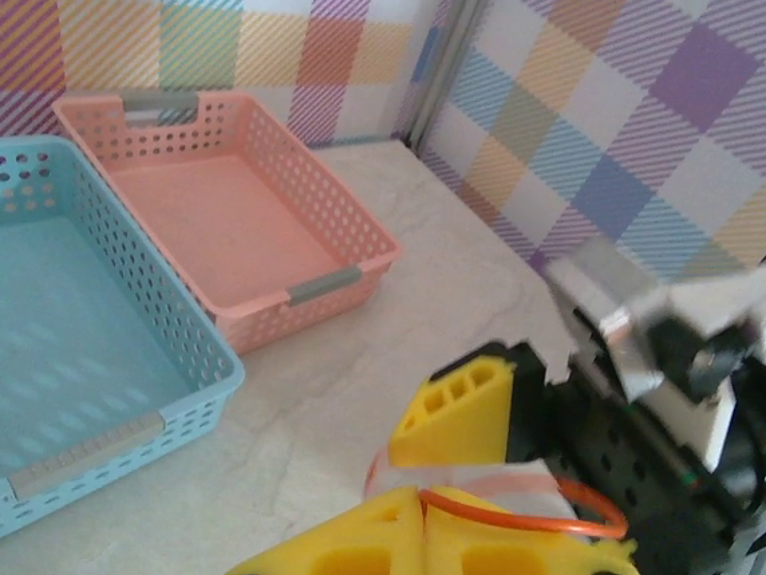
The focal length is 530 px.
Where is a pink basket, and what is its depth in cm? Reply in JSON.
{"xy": [265, 236], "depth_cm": 58.0}
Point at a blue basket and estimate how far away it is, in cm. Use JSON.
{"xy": [117, 370], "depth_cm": 41.7}
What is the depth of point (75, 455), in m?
0.290
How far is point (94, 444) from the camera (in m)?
0.298
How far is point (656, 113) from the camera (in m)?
0.645
